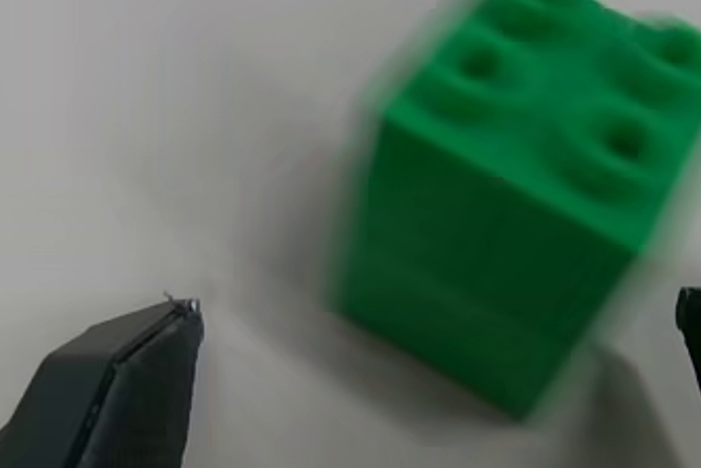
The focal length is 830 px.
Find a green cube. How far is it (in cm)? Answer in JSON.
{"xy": [539, 131], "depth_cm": 8.8}
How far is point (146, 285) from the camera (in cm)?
11.4
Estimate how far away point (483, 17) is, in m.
0.10
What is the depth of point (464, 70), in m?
0.09
